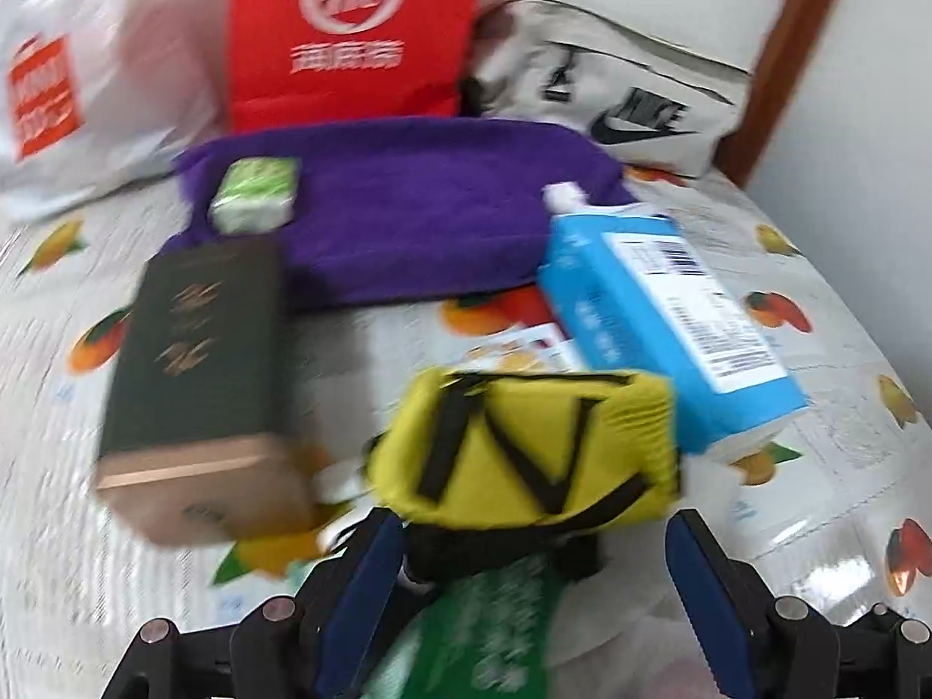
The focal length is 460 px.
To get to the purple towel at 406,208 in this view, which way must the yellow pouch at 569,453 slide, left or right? left
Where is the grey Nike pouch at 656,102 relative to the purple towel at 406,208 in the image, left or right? right
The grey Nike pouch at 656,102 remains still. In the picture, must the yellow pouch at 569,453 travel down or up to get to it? up
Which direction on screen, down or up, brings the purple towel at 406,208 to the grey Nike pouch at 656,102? up
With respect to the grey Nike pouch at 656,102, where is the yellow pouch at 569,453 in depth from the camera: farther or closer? closer
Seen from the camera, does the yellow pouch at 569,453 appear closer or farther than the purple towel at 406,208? closer
